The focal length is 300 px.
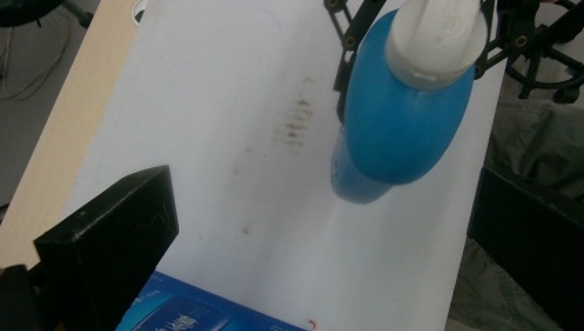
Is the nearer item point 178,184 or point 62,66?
point 178,184

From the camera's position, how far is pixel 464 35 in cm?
9.6

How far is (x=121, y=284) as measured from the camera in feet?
0.23

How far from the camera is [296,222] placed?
370 mm

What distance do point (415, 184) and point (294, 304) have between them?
207 mm

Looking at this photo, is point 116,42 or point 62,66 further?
point 62,66

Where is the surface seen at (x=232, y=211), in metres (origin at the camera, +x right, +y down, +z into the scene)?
(-0.074, 0.059, 0.378)

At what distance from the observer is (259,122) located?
1.297 feet

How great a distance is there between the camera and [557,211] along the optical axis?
6.3 centimetres

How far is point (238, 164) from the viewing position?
1.271ft

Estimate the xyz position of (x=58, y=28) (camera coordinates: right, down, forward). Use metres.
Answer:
(-0.950, -0.560, 1.211)

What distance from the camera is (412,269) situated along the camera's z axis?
35.2cm

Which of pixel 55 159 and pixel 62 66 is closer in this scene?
pixel 55 159

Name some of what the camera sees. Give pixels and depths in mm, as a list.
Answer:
- bottle (405, 116): 121 mm

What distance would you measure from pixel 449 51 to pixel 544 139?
488 millimetres

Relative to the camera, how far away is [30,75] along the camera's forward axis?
46.42 inches

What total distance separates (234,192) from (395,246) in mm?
209

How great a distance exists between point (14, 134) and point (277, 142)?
1.29m
